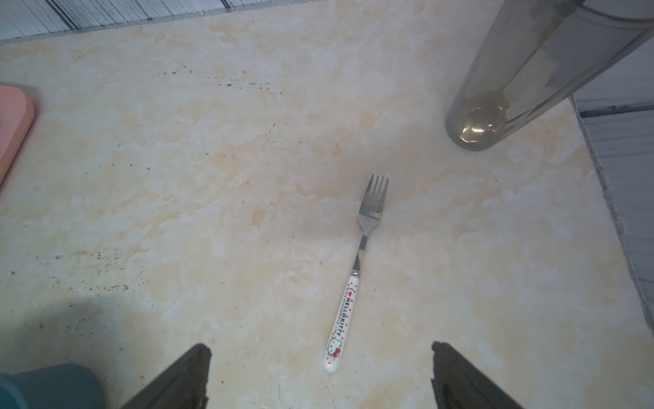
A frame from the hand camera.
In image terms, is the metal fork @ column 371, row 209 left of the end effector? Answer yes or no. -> No
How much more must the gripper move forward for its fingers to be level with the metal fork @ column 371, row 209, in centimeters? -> 15.6
